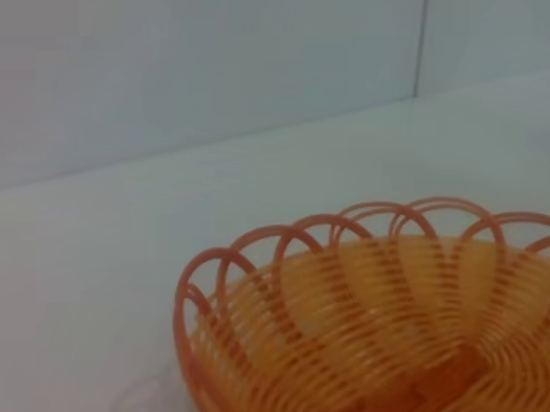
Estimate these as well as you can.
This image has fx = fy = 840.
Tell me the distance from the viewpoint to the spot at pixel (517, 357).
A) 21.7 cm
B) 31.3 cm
B

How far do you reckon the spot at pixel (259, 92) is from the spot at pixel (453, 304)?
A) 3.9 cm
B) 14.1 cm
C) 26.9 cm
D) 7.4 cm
C

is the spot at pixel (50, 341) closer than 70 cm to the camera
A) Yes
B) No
A

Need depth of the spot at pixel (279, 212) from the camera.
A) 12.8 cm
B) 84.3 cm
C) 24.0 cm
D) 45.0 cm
D

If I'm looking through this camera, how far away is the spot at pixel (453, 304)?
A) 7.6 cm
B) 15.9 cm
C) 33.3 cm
C

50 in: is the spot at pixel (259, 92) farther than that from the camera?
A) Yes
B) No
B

